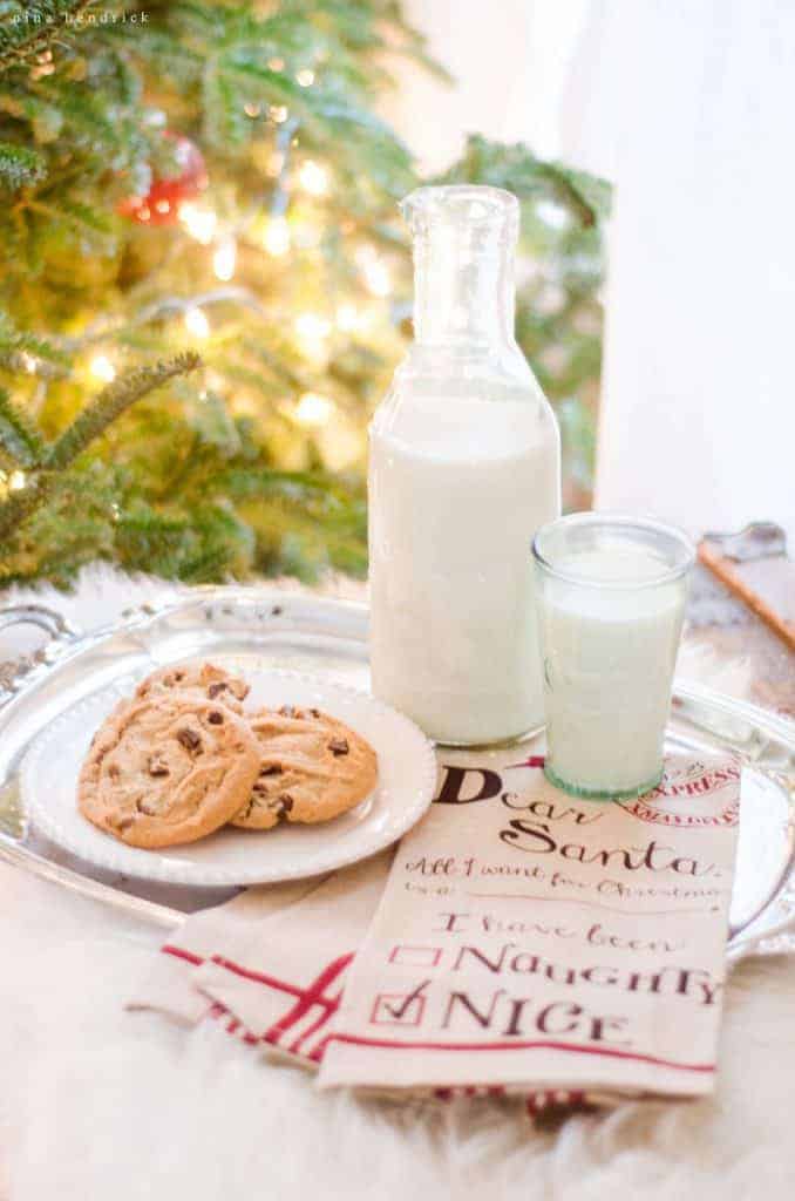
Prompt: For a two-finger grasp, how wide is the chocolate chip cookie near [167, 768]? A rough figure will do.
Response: about 8 centimetres

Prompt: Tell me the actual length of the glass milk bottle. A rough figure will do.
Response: about 26 centimetres

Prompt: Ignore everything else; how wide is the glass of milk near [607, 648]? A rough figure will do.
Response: about 6 centimetres

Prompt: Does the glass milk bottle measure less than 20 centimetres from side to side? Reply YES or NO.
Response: YES

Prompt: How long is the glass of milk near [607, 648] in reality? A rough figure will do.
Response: about 12 centimetres

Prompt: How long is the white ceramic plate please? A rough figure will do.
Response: about 18 centimetres

